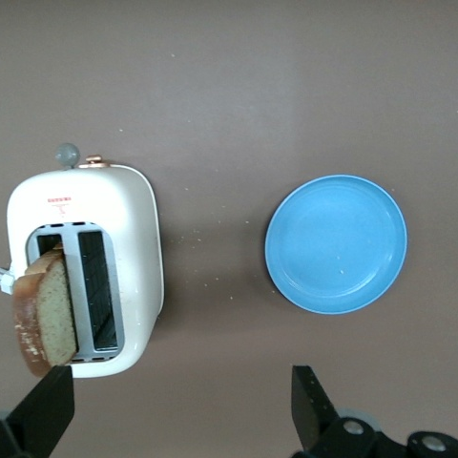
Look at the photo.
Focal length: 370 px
Tell me whether the toaster has to head closer to the camera or farther from the camera to reach the blue plate at 336,239. farther
where is the bread slice at 42,296 relative to the toaster at 93,207 in camera left/right, up/down, forward/back terms? Report lengths in inches. left 1.3 in, down 3.2 in, back 1.4 in
What horizontal direction, left or right, takes the bread slice to the blue plate at 336,239 in this picture? right
Avoiding the blue plate at 336,239: gripper up or down in frame? down
